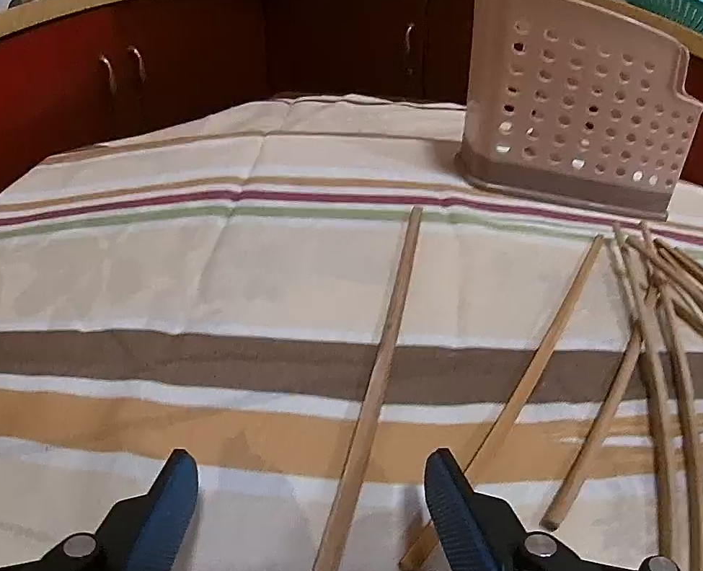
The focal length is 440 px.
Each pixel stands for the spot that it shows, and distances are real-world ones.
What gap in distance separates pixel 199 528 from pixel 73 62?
657 millimetres

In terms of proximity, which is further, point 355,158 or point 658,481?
point 355,158

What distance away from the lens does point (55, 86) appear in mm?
485

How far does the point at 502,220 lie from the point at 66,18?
24.63 inches

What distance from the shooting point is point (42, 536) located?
4.10 inches

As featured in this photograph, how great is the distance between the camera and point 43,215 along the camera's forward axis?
0.268 m

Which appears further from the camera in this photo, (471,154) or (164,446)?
(471,154)

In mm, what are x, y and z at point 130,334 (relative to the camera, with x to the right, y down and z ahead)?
(-97, 20, 178)

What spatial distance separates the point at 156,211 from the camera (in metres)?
0.261

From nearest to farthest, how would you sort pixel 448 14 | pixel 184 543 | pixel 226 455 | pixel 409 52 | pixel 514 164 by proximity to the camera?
pixel 184 543 → pixel 226 455 → pixel 514 164 → pixel 448 14 → pixel 409 52

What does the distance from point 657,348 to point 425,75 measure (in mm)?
696

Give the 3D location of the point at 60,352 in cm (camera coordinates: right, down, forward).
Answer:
(-13.1, 2.6, 16.8)

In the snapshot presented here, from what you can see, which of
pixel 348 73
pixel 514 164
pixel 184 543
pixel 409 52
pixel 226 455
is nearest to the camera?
pixel 184 543

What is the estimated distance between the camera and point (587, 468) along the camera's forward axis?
0.436 ft

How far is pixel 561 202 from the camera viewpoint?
0.950 ft

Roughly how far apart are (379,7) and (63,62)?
54.1cm

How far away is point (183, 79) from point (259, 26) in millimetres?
235

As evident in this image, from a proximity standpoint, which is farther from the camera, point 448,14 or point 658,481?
point 448,14

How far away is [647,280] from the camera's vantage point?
0.229 metres

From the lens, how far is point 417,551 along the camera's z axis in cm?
11.3

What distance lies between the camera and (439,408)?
0.156m

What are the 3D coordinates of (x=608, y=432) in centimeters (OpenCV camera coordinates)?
(10.4, 5.4, 14.8)

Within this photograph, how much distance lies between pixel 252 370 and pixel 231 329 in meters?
0.025
